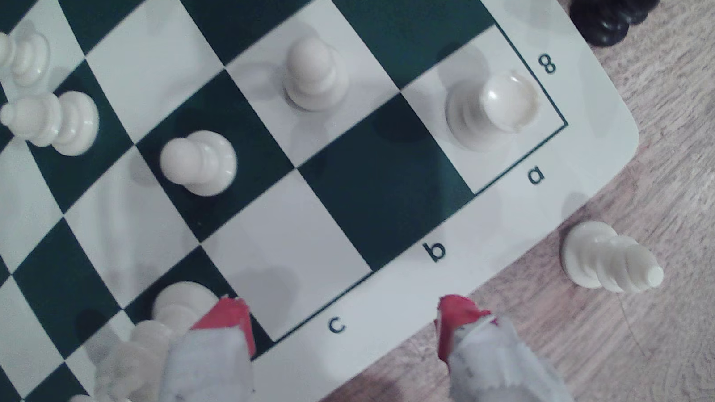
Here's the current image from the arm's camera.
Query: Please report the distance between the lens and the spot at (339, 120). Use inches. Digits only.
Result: 6.1
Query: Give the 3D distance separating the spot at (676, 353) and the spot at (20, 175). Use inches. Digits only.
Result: 9.5
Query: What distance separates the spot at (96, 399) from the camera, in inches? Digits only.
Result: 5.4
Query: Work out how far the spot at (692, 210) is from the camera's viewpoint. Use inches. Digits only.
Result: 6.2
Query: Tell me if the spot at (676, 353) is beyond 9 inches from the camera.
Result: nope
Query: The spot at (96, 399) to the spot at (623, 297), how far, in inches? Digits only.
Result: 6.7
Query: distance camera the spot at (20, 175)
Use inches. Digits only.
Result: 6.2
